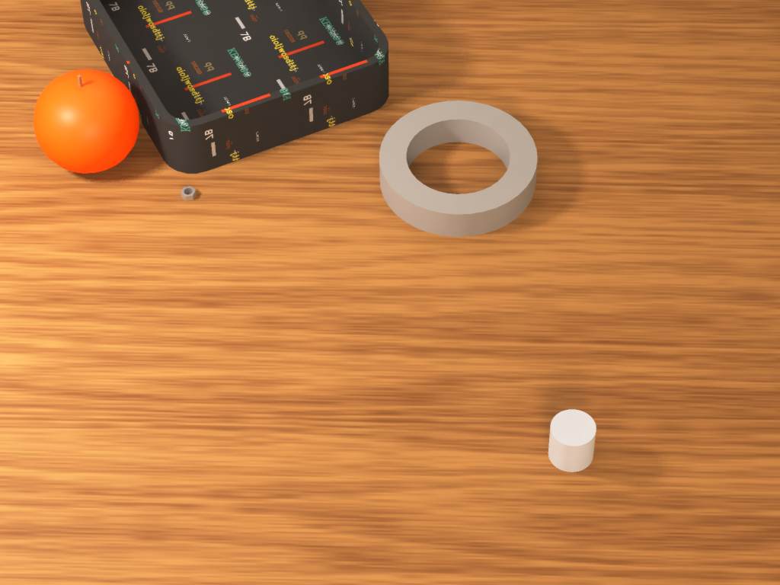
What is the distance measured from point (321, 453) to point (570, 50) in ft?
1.408

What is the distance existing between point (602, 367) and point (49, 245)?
1.335 feet

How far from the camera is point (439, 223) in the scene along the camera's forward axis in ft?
4.947

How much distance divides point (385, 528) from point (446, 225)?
0.256m

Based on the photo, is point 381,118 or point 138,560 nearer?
point 138,560

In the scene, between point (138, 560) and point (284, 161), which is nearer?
point (138, 560)

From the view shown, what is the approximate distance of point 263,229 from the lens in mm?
1522

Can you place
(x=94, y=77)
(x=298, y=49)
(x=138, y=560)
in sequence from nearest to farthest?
(x=138, y=560) → (x=94, y=77) → (x=298, y=49)

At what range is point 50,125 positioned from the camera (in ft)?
4.968

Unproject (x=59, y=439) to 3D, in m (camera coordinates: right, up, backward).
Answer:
(-0.221, -0.098, -1.402)

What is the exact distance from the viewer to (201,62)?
5.355 feet

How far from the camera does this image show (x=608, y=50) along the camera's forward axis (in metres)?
1.641

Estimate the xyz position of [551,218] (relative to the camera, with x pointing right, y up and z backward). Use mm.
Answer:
(117, 53, -1526)

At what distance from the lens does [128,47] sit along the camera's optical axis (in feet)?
5.394

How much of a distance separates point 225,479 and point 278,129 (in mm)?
307

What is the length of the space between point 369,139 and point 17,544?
1.394 ft

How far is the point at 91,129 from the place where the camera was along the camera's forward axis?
1509 mm

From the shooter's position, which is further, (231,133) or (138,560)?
(231,133)

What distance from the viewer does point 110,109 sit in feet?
4.970

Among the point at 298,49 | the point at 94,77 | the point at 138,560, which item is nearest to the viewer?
the point at 138,560

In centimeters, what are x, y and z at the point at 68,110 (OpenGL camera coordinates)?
(-23.0, 13.0, -150.9)

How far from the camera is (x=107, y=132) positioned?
1.514 metres

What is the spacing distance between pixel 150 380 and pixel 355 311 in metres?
0.152
